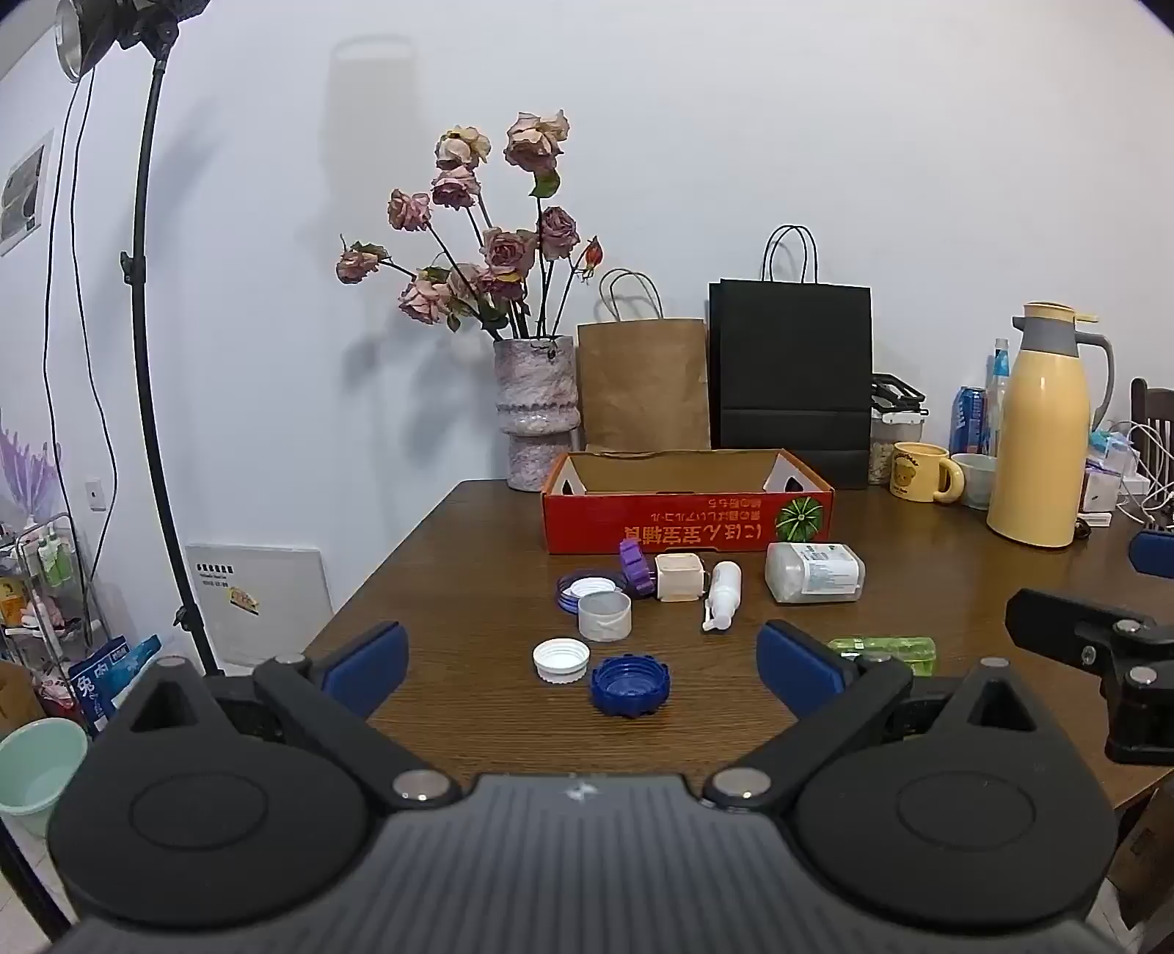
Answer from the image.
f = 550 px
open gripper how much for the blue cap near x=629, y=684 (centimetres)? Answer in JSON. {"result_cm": 5}
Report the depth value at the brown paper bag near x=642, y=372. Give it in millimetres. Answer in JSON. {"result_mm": 860}
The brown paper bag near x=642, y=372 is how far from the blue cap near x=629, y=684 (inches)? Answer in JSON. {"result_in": 24}
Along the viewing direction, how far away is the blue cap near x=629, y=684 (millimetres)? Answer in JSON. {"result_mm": 359}
